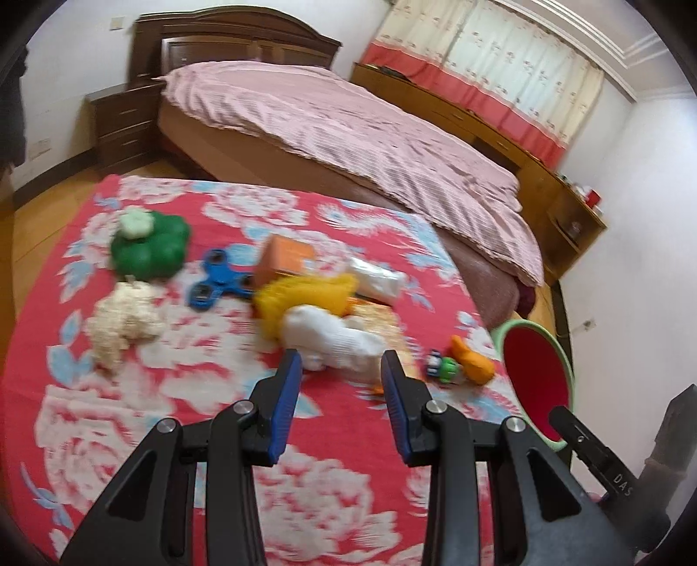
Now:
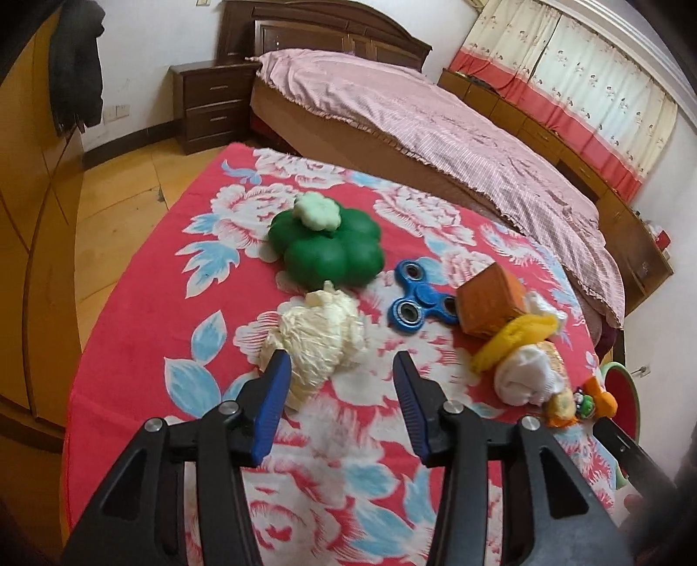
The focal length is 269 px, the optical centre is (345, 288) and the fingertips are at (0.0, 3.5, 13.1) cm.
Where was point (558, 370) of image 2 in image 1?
[383, 332]
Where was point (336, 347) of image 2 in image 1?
[118, 319]
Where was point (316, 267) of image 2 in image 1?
[130, 267]
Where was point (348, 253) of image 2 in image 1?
[153, 252]
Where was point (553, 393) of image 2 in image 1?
[367, 355]
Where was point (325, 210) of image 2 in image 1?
[137, 222]
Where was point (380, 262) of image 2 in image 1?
[178, 255]
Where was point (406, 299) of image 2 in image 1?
[202, 281]
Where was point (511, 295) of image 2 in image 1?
[275, 260]
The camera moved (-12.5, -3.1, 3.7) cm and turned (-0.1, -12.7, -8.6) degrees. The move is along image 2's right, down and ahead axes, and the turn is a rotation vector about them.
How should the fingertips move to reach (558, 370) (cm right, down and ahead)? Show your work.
Same point in image 1: (383, 332)
Lens distortion: too large to triangulate
Depth: about 19.0 cm
Right of the camera: about 20.7 cm
Down from the camera: about 8.0 cm
From the fingertips = (right, down, depth) - fingertips = (20.7, 8.0, 19.0) - (0.0, 3.5, 13.1) = (20.7, 4.5, 5.9) cm
If I closed now, would that point be between the fingertips? no
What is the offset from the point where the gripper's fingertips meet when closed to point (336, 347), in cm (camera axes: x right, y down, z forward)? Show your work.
Same point in image 1: (118, 319)
Lens distortion: too large to triangulate
Depth: about 13.6 cm
Right of the camera = (x - centre x) * depth / focal length = (336 - 345) * 13.6 / 269 = -0.5 cm
Down from the camera = (y - centre y) * depth / focal length = (347 - 288) * 13.6 / 269 = 3.0 cm
From the fingertips = (right, down, depth) - fingertips = (-0.5, 3.0, 13.6) - (0.0, 3.5, 13.1) = (-0.5, -0.5, 0.5) cm
If I closed now, would that point be between the fingertips? maybe
